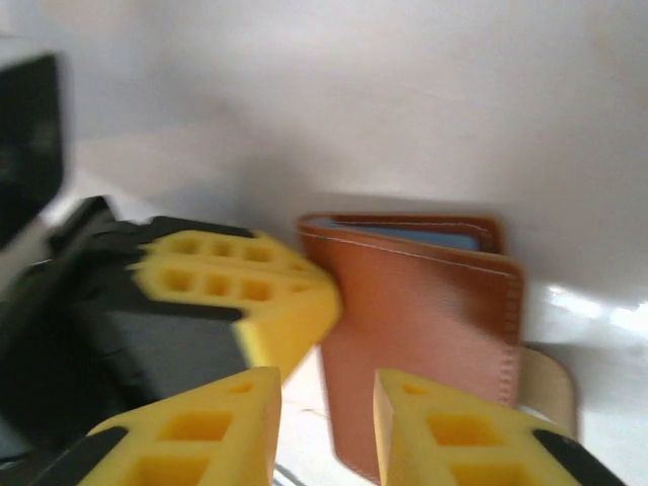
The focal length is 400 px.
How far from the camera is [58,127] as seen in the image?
0.360 feet

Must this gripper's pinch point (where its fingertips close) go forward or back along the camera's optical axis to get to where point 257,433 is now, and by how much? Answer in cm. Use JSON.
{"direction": "back", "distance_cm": 2.8}

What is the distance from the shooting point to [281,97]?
14.1cm

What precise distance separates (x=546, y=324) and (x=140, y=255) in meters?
0.123

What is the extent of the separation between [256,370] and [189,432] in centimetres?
1.9

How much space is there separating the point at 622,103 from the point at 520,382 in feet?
0.263

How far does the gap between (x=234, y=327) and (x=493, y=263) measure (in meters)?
0.071

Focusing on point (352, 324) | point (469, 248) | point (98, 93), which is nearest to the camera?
point (469, 248)

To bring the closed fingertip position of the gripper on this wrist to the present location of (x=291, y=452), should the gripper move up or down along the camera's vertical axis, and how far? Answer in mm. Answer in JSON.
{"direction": "down", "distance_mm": 88}

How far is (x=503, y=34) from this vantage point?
9.4 cm

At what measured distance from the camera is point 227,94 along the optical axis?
0.157 m

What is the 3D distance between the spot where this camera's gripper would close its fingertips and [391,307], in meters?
0.039

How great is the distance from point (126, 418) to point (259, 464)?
24mm

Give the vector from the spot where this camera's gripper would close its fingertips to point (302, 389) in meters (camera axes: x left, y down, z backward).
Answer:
(0.011, 0.040, -0.105)

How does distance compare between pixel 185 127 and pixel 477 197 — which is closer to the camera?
pixel 477 197

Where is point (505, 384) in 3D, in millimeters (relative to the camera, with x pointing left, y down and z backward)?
(-51, 40, -111)

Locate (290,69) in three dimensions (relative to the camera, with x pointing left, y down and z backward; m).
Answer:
(0.011, -0.059, -0.134)

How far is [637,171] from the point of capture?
0.088 m

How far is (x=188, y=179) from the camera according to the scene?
0.635 ft

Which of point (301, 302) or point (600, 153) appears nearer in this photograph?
point (600, 153)

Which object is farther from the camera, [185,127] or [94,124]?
[94,124]

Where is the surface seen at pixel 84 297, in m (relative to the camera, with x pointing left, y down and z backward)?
(0.067, 0.015, -0.111)

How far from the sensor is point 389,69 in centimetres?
11.4

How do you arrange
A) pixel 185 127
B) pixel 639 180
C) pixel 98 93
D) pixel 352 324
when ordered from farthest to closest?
pixel 98 93 > pixel 185 127 > pixel 352 324 > pixel 639 180

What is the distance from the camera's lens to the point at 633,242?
9.3cm

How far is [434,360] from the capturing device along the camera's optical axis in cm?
12.1

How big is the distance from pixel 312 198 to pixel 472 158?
6.1 cm
